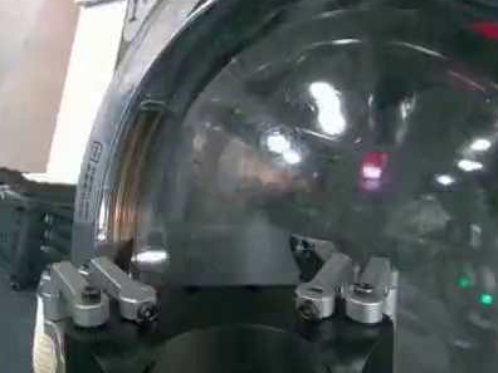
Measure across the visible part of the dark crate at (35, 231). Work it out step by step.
Actual span ≈ 43.0 cm
Edge pixels: (23, 290), (30, 179)
Span in pixels = √((30 - 23)² + (290 - 179)²) = 111 px
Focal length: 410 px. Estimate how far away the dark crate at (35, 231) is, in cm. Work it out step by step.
Distance from the camera = focal length × actual span / span in pixels = 410 × 43.0 / 111 = 158.8 cm
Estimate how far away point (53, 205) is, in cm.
151.4
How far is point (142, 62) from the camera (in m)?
0.403
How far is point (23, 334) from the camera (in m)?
1.242
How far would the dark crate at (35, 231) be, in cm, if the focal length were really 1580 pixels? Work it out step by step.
Distance from the camera = focal length × actual span / span in pixels = 1580 × 43.0 / 111 = 612.1 cm
